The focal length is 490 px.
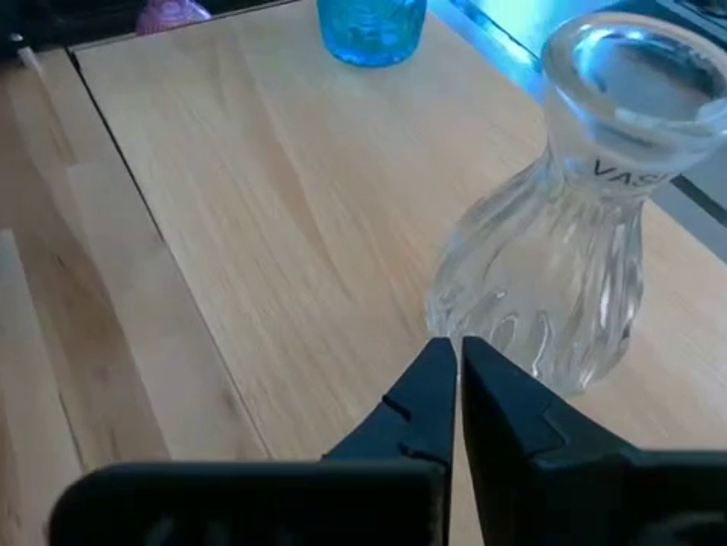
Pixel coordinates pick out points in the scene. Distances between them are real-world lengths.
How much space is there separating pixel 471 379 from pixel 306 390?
0.292 ft

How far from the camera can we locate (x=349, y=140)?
235 mm

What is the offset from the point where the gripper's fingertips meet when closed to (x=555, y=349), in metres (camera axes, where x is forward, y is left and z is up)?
(0.045, -0.040, -0.006)

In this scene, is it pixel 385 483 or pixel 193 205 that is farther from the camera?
pixel 193 205

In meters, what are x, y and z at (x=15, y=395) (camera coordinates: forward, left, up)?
(0.315, 0.208, -0.073)

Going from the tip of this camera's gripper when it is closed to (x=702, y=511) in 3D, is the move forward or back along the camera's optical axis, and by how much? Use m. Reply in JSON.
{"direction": "back", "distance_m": 0.075}

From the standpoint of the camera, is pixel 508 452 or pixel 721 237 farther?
pixel 721 237

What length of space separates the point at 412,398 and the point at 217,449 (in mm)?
254

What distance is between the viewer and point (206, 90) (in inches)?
9.96

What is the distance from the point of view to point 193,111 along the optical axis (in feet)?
0.80

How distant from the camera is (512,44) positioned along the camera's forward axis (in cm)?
209.0

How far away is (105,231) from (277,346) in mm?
275

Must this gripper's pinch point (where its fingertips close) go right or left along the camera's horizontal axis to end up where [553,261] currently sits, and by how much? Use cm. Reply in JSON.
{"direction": "right", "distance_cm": 3.7}

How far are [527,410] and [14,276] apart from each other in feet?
1.30

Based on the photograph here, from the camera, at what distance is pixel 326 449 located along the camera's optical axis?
0.504 feet

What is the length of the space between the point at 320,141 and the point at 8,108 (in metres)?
0.38

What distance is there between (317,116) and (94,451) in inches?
8.98

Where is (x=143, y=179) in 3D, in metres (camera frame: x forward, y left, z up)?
(0.218, 0.093, 0.040)

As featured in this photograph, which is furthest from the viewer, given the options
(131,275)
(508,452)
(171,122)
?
(131,275)

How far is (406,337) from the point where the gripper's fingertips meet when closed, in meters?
0.07

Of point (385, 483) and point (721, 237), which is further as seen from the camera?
point (721, 237)

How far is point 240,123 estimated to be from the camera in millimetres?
240

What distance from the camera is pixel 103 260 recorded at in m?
0.37

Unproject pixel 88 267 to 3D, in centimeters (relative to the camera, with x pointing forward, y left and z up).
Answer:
(36.8, 19.5, 0.4)

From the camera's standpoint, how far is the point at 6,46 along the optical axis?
1.591ft

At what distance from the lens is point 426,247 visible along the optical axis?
0.20 meters

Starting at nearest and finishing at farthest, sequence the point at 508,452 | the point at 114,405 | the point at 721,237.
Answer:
the point at 508,452 < the point at 114,405 < the point at 721,237
